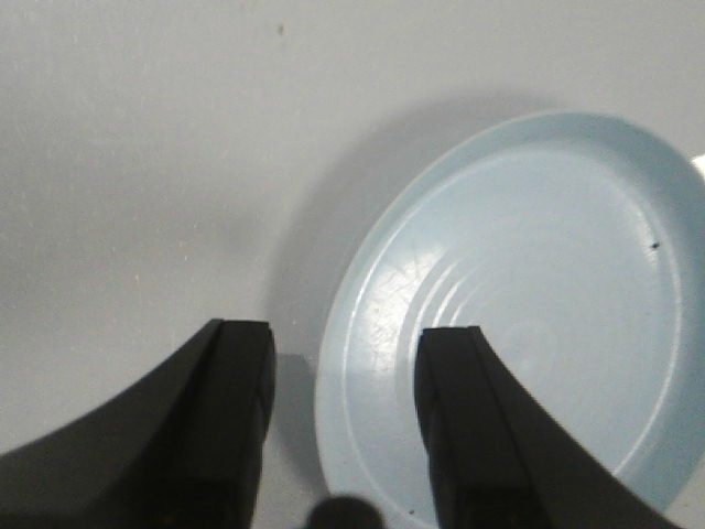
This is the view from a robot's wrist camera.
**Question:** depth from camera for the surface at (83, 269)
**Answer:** 0.166 m

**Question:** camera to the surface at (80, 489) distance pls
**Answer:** 0.061 m

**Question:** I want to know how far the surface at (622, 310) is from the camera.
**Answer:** 0.229 m

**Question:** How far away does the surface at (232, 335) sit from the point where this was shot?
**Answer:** 0.108 m

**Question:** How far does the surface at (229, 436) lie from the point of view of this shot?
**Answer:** 0.078 m

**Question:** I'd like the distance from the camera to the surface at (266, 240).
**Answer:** 0.181 m

